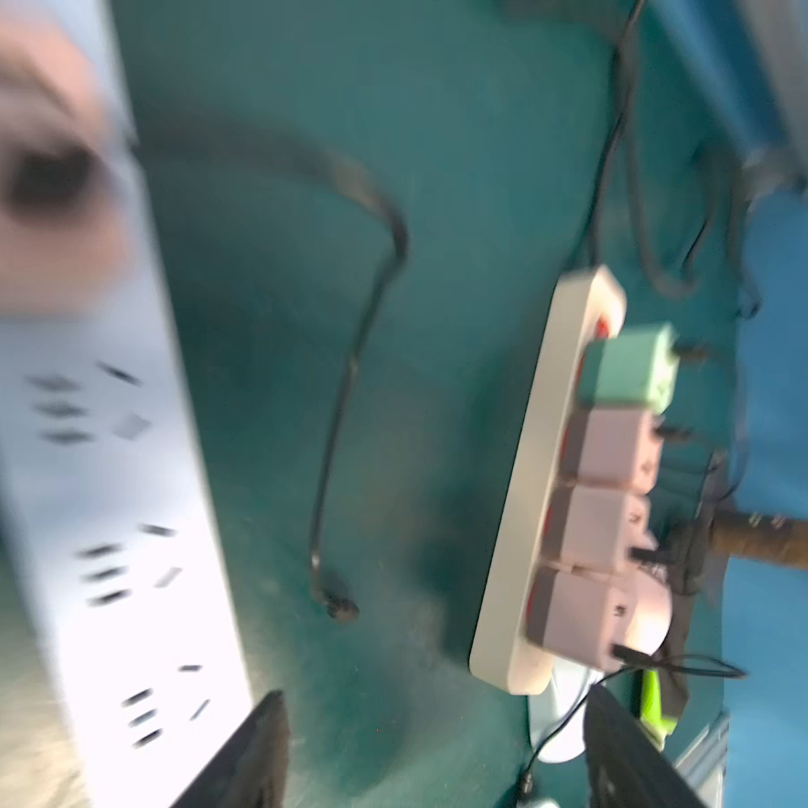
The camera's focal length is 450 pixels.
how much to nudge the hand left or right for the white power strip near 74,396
Estimate: 0.092 m to the left.
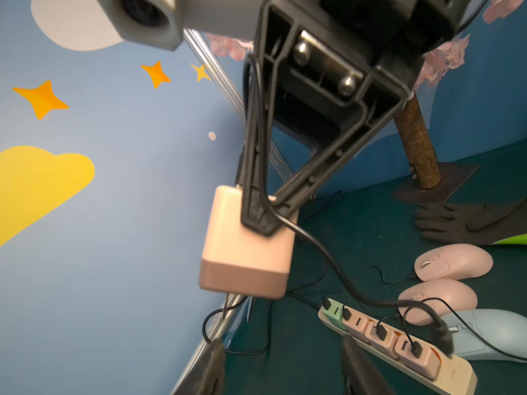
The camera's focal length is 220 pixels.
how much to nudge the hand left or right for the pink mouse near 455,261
Estimate: 0.287 m to the right.
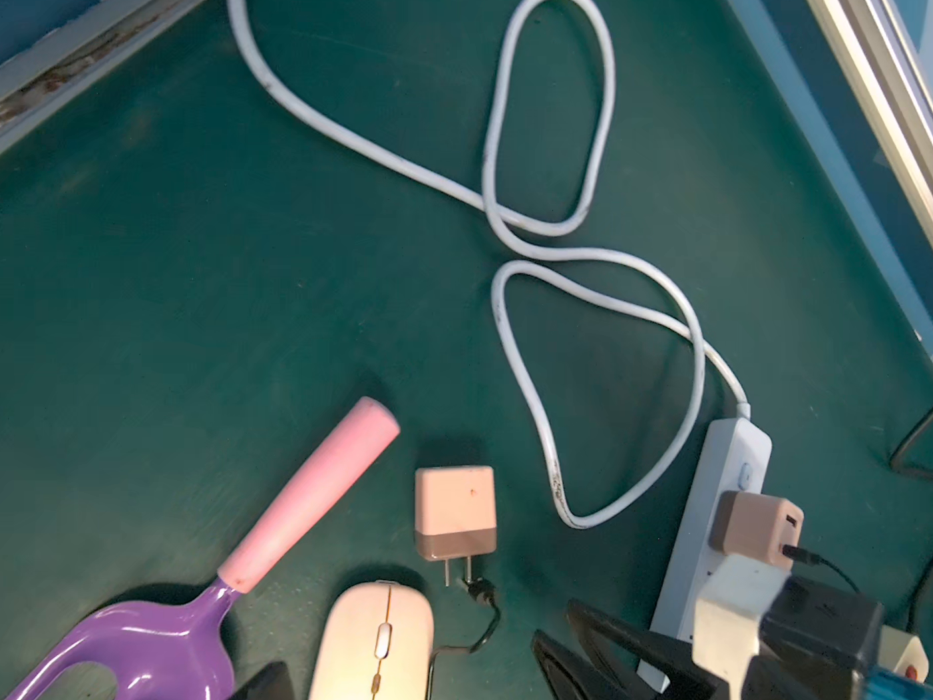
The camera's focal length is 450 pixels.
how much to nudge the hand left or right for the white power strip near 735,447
Estimate: 0.157 m to the right.
